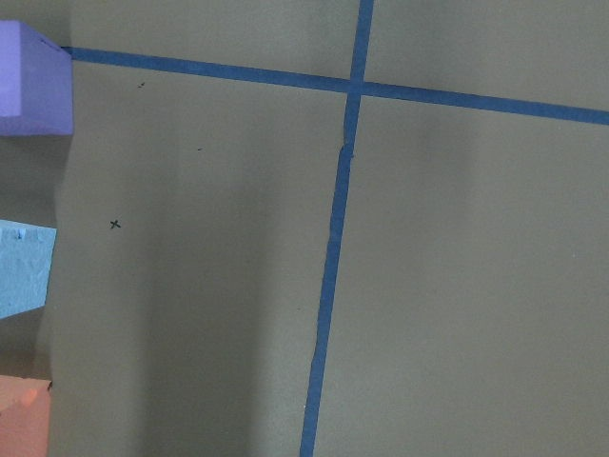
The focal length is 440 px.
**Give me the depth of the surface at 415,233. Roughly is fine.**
About 0.33 meters.

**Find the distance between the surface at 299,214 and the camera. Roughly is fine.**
About 0.33 meters.

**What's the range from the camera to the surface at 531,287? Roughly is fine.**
About 0.33 meters.

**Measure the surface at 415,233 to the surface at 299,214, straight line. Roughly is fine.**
About 0.09 meters.

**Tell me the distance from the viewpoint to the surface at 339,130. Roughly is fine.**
About 0.33 meters.

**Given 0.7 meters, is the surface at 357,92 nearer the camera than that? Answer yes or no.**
Yes.

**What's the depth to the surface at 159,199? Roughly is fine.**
About 0.33 meters.

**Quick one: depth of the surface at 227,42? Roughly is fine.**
About 0.33 meters.

